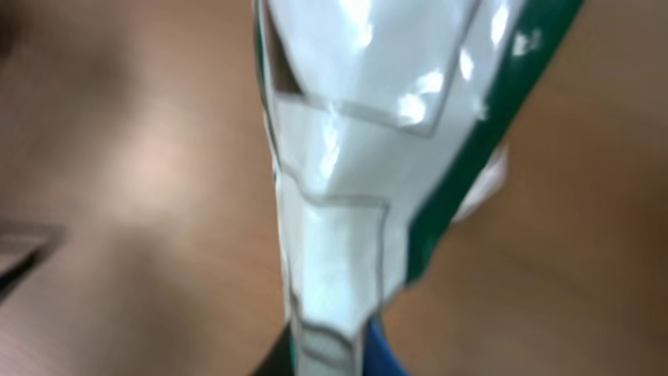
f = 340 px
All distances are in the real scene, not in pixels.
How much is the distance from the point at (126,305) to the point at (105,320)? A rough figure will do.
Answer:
Measured in 3D, the distance from the point at (126,305) to the point at (105,320) is 22 mm.
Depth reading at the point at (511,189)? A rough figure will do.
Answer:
From the viewpoint of this photo, the point at (511,189) is 409 mm away.
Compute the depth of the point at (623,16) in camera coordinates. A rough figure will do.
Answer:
The point at (623,16) has a depth from the camera of 428 mm.
